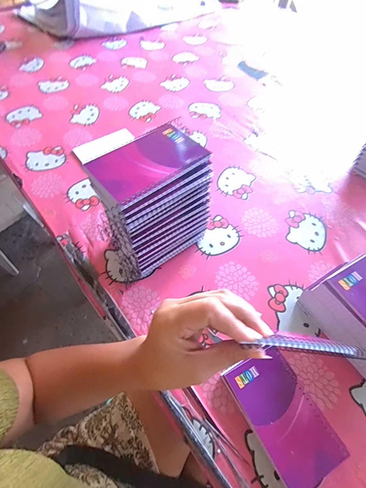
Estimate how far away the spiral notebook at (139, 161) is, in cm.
29.6
